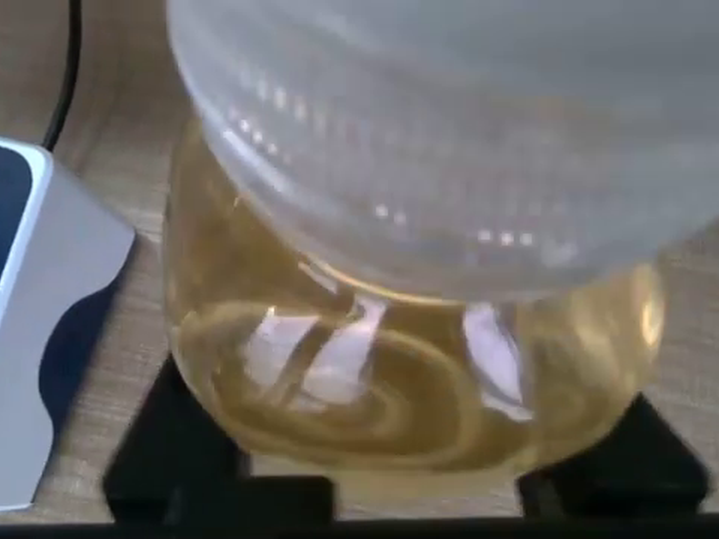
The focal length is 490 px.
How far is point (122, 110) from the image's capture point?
8.45 inches

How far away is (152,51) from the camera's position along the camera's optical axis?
22.5 centimetres

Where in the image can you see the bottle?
(412, 313)

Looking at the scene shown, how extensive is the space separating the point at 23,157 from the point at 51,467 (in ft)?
0.362

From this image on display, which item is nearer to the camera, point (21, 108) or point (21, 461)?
point (21, 461)

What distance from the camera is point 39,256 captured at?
13.7 centimetres

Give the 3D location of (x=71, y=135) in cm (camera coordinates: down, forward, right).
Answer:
(-5.9, 20.7, -12.7)

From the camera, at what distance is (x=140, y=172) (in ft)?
0.674

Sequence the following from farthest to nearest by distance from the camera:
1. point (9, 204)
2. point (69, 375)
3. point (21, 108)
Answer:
point (21, 108)
point (69, 375)
point (9, 204)

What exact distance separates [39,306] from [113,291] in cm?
4.3

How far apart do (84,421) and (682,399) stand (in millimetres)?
231

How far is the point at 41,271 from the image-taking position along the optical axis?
13.9 cm

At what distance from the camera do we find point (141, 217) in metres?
0.199

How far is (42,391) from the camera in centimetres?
15.3

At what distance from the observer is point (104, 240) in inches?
6.74

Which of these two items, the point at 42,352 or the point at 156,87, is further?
the point at 156,87

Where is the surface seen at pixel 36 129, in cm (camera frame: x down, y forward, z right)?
(-6.2, 20.4, -14.1)
